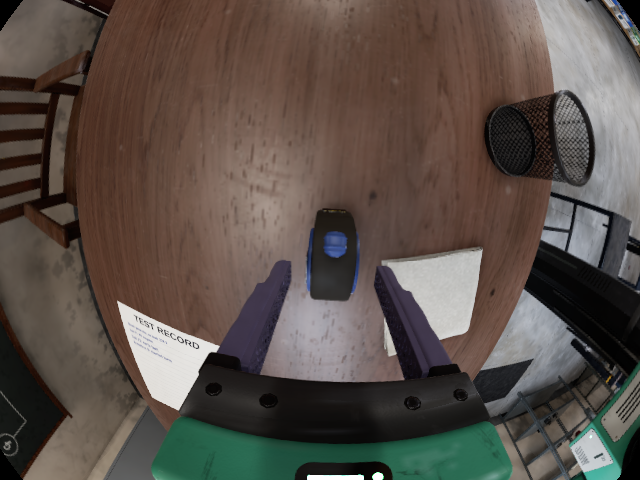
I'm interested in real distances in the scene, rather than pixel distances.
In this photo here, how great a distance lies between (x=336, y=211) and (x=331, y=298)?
0.07m

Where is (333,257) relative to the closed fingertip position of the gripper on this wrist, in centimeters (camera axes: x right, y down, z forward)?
(0.0, -1.3, -0.8)

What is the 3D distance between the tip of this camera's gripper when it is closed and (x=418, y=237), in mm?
107

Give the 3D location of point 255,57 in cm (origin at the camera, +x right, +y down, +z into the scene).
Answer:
(-6.3, -18.0, 17.0)

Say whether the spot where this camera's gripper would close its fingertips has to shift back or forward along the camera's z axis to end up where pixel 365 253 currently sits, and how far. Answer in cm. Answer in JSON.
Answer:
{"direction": "forward", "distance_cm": 5.9}

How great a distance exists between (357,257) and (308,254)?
1.40 inches

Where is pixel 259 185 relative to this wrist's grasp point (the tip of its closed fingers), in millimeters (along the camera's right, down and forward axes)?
(-67, -76, 43)

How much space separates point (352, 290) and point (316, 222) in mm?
59

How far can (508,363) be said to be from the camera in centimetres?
122.8

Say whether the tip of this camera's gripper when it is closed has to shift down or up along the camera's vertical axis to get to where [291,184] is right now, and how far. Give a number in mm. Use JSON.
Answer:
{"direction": "up", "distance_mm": 76}

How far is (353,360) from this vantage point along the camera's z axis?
0.881ft

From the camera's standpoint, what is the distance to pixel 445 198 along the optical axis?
205mm

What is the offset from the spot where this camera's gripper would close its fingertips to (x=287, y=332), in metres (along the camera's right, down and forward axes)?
(-0.049, 0.086, 0.092)

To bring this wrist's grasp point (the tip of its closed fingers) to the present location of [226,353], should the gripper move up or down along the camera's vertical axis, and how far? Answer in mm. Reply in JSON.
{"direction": "down", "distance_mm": 17}

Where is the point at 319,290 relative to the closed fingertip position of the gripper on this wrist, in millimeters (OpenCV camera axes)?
(-10, 13, 1)

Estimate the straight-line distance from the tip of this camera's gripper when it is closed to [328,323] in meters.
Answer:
0.11

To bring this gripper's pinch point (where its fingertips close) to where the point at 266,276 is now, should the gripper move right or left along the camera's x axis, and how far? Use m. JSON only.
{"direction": "left", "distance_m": 0.066}

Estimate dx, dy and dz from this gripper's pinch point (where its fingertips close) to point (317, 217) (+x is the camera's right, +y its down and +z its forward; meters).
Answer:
(-0.012, -0.043, 0.016)

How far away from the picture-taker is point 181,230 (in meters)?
0.23

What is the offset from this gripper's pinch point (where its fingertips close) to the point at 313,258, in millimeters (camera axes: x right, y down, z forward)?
(-14, -12, -7)
